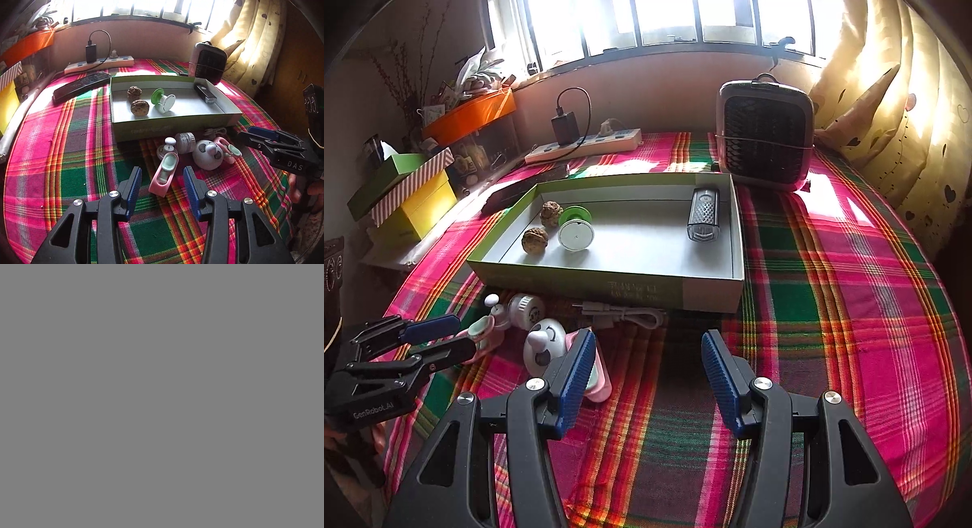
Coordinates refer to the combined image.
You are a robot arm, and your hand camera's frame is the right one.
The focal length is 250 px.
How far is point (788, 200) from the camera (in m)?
0.25
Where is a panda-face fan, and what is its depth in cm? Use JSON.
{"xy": [544, 345], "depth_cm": 14.3}
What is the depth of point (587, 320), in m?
0.17
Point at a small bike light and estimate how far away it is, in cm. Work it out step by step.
Position in the image: (703, 219)
Edge pixels: (689, 215), (718, 215)
Size in pixels = 718 - 689 = 29 px
Real size: about 2.5 cm
Distance from the camera = focal length * real size / size in pixels = 250 * 2.5 / 29 = 21.6 cm
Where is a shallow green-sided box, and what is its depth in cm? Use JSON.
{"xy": [607, 285], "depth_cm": 16.6}
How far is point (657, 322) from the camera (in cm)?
16.1
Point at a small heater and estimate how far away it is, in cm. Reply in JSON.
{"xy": [766, 138], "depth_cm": 22.3}
